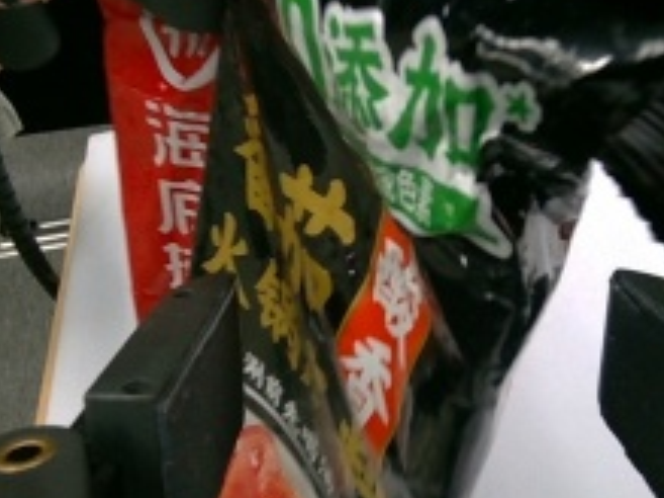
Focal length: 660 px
- how far point column 43, row 332 from point column 553, row 447
(in centimeters)
- 114.5 cm
- Does point column 553, row 447 fall at a range of less than 12 cm from the camera? (yes/no)
- no
- Figure out whether point column 16, row 402 or point column 65, row 353 is nearer the camera.
- point column 65, row 353
- Point column 156, row 168 and point column 43, row 332: which of them is farther from the lens?
- point column 43, row 332
- is the camera less than 30 cm away from point column 159, row 86
(yes/no)
- yes
